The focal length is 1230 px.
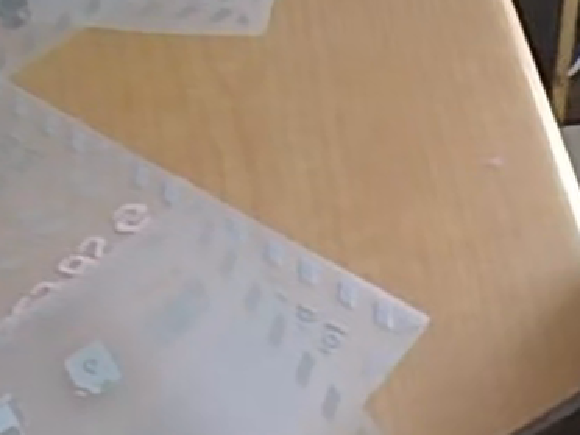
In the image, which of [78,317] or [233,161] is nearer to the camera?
[78,317]

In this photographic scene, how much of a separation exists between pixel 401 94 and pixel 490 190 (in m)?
0.047

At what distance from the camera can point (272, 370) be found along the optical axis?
0.966ft

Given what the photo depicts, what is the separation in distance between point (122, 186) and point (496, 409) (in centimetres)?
12.4

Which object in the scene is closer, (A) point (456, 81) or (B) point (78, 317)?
(B) point (78, 317)

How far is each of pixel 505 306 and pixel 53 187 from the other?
0.132m

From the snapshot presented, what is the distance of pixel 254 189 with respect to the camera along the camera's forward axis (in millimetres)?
346

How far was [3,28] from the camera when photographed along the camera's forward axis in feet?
1.291

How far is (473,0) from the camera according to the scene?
0.392m

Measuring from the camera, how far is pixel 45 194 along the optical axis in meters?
0.349

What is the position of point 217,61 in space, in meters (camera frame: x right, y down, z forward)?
(-0.022, -0.048, 0.378)

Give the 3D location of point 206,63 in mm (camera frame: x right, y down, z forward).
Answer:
(-26, -48, 379)

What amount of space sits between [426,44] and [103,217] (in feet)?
0.381

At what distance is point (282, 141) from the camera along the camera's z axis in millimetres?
357

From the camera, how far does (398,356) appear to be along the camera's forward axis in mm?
305

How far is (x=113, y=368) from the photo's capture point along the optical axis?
0.999 feet

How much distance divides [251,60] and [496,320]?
0.119 m

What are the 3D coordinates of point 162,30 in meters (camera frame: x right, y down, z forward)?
(-0.040, -0.059, 0.389)

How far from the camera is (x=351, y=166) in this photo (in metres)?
0.351

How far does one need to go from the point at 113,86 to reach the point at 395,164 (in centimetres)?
9.2

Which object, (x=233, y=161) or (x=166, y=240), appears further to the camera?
(x=233, y=161)
